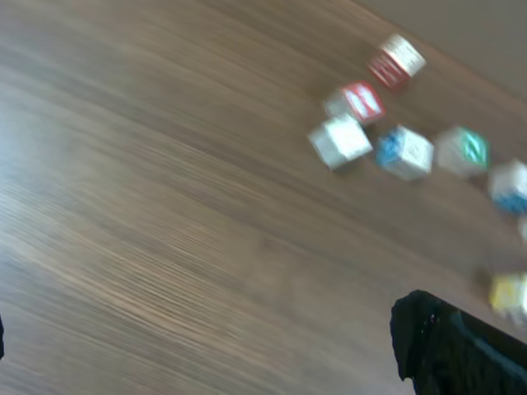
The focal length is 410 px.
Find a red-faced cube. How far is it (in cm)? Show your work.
Pixel: (396, 64)
Opposite edges: (380, 48), (410, 78)
Size in pixels = √((410 − 380)² + (78 − 48)²) = 42 px
True size ≈ 4.0 cm
Distance = focal length × true size ÷ size in pixels = 410 × 4.0 ÷ 42 = 39.0 cm
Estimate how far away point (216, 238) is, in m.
0.324
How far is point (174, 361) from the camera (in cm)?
28.9
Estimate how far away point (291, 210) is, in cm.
34.8
